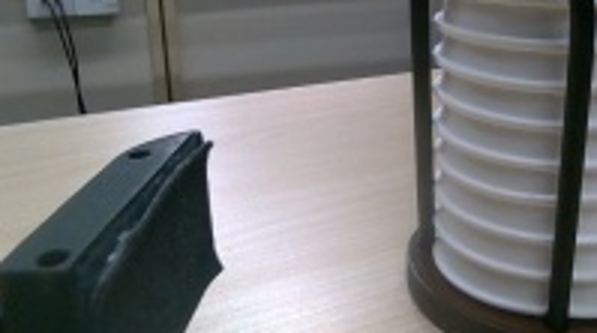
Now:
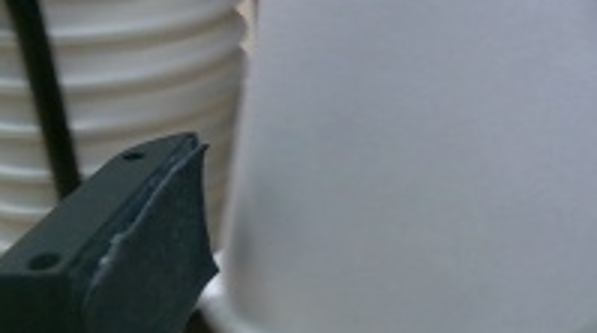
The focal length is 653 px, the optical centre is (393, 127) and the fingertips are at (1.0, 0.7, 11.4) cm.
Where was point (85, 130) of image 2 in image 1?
[596, 127]
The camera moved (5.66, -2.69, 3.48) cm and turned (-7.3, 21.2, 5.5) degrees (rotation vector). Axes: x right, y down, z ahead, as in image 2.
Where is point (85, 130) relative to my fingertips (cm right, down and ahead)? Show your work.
Match in image 1: (596, 127)
Lens distortion: small
Without the rotation = (596, 127) rotated by (7.3, -21.2, -5.5) degrees = (344, 37)
Shift in x = 344 - 85 = 259 px
Pixels from centre = 344 - 393 = -49 px
Depth = (focal length × move right - pixels from centre × move ahead) / shift = (653 × 5.66 - (-49) × 3.48) / 259 = (3695.98 - (-170.52)) / 259 = 3866.5 / 259 = 14.9 cm
Right of the camera = (x - centre x) × depth / focal length = (85 - 393) × 14.9 / 653 = -7.0 cm
Down from the camera = (y - centre y) × depth / focal length = (130 - 127) × 14.9 / 653 = 0.1 cm
From the fingertips = (right, down, depth) - fingertips = (-7.0, 0.1, 14.9) - (1.0, 0.7, 11.4) = (-8.0, -0.6, 3.5) cm
Between the fingers? no
